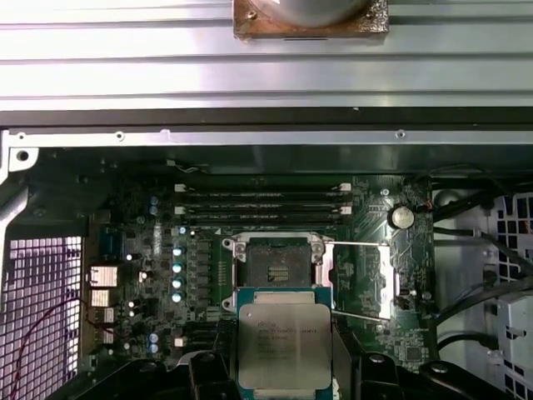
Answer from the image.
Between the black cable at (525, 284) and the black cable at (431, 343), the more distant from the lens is the black cable at (431, 343).
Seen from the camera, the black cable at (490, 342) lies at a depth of 30.3 centimetres.
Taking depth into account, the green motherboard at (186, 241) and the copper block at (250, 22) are 22.7 centimetres apart.
